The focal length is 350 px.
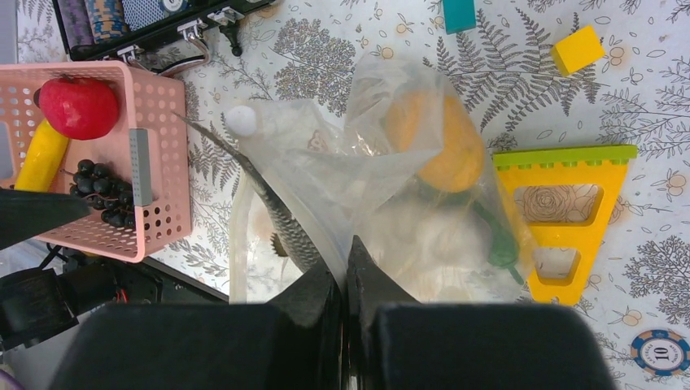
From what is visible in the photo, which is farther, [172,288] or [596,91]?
[172,288]

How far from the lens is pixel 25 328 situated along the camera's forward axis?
0.395 metres

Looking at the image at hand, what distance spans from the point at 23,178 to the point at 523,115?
622 mm

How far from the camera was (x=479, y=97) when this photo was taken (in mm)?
308

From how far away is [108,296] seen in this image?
1.632 ft

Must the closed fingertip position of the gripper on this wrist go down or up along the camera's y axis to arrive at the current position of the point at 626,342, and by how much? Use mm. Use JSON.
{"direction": "down", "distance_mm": 106}

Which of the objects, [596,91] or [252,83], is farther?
[252,83]

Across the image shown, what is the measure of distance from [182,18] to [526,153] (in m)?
0.356

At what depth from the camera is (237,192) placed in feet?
1.305

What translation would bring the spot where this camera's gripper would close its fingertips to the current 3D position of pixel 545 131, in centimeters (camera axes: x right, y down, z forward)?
(16.7, -7.6, 14.5)

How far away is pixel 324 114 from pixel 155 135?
0.608ft

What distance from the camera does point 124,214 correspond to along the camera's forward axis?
1.452ft

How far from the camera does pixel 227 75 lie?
395mm

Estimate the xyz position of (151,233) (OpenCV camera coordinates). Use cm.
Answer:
(-21.7, 3.8, 38.7)

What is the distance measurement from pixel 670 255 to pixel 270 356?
36.4cm

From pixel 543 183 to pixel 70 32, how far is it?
53.0 cm

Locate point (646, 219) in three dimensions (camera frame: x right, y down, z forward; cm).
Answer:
(24.0, 1.7, 28.0)

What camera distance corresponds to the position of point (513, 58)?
29.3 centimetres

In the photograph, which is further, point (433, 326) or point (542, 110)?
point (542, 110)

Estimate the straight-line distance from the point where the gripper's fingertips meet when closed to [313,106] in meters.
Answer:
0.238

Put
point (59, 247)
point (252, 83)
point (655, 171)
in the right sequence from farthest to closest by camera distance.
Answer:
point (59, 247), point (252, 83), point (655, 171)

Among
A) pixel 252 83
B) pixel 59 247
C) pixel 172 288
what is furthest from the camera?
pixel 59 247

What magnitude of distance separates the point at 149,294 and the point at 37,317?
120 mm

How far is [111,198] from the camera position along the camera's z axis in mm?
449

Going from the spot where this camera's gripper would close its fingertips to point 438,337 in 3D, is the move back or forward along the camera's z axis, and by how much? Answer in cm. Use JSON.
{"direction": "back", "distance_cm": 11.8}

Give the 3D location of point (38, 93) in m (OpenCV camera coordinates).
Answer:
(-0.376, -0.128, 0.422)

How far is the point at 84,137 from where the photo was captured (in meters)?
0.427
